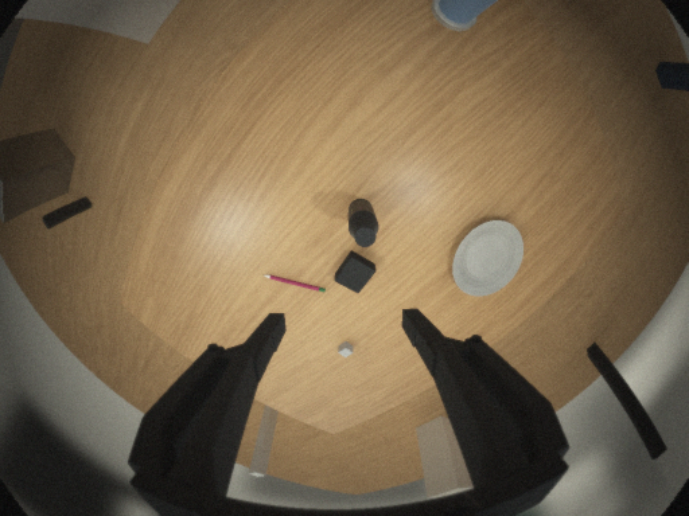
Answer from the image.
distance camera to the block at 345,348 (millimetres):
609
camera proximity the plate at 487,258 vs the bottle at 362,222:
bottle
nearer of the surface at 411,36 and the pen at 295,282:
surface at 411,36
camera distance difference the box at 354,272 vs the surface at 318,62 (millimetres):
147
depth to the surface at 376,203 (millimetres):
474
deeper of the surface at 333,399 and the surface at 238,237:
surface at 333,399
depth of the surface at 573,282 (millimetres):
1379
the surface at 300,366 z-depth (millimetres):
683
